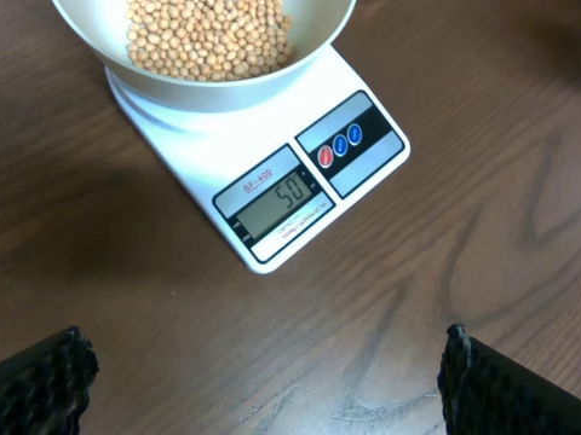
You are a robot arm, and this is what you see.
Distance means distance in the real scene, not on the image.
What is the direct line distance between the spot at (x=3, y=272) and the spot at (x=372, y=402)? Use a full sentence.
The segment joining the spot at (x=3, y=272) and the spot at (x=372, y=402) has a length of 0.26 metres.
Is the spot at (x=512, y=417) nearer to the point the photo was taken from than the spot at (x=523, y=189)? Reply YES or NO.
YES.
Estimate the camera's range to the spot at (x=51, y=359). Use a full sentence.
The estimated depth of the spot at (x=51, y=359) from the camera is 0.08 metres.
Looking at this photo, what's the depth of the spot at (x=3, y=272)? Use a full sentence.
The spot at (x=3, y=272) appears at a camera distance of 0.24 metres.
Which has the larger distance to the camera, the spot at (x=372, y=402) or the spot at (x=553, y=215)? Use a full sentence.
In this photo, of the spot at (x=372, y=402) and the spot at (x=553, y=215), the more distant one is the spot at (x=553, y=215).
